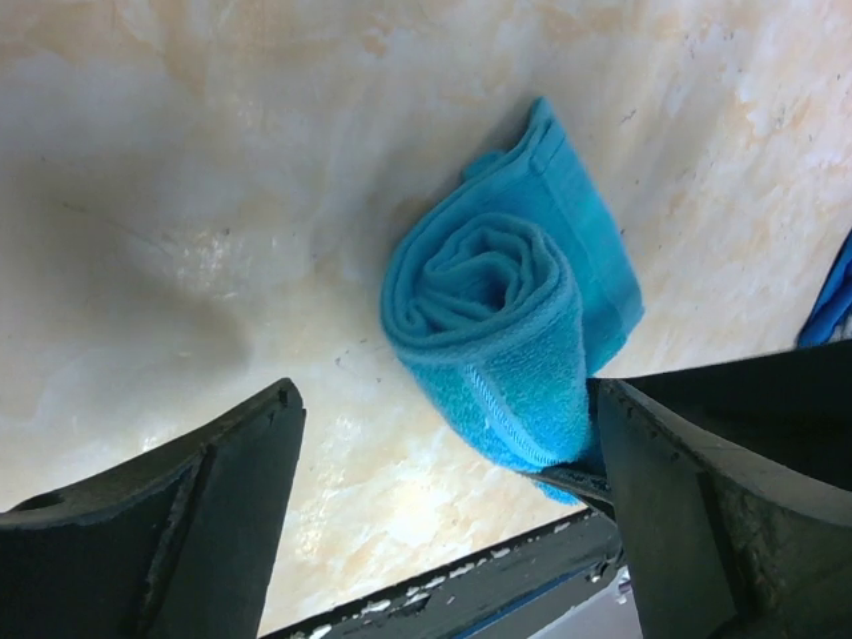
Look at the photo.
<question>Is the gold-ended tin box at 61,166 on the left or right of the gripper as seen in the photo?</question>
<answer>No gold-ended tin box in view.</answer>
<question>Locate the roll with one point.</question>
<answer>502,313</answer>
